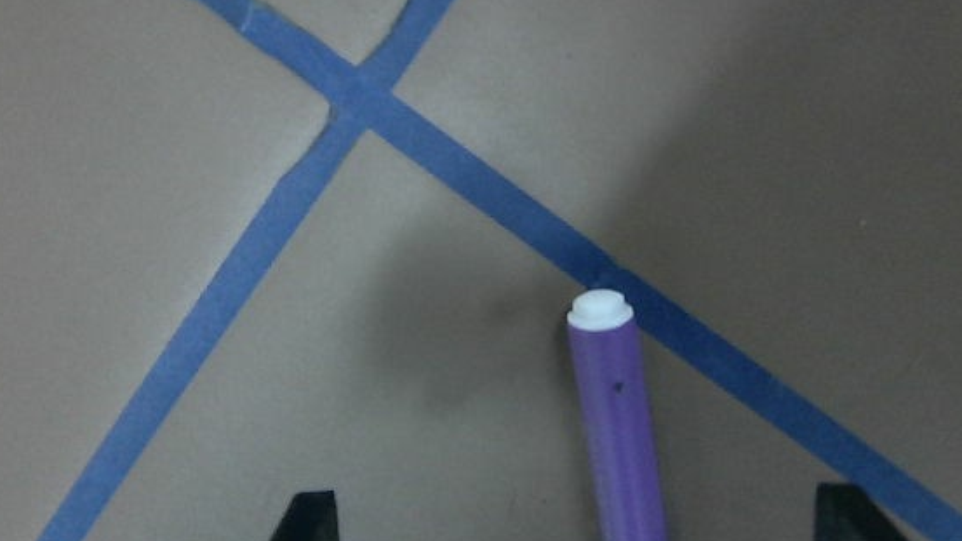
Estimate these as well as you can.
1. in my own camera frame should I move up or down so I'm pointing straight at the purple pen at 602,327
up
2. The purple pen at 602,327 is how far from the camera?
~18.1 cm
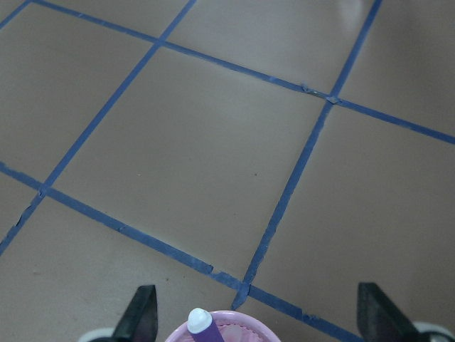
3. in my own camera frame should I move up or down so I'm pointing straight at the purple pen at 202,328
down
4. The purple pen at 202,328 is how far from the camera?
~19.1 cm
